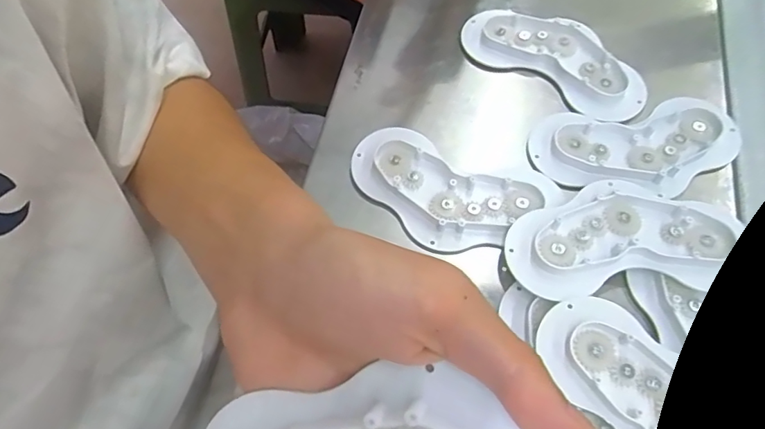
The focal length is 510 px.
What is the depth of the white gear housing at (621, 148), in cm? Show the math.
Edge pixels: (533, 164), (741, 138)
Actual size ~ 15.2 cm
Size in the image = sqrt((741 - 533)**2 + (164 - 138)**2) = 210 px
Depth = focal length * actual size / size in the image = 510 * 15.2 / 210 = 36.9 cm
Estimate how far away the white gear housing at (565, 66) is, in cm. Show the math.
Edge pixels: (470, 17), (645, 103)
Actual size ~ 15.7 cm
Size in the image = sqrt((645 - 470)**2 + (103 - 17)**2) = 195 px
Depth = focal length * actual size / size in the image = 510 * 15.7 / 195 = 41.1 cm
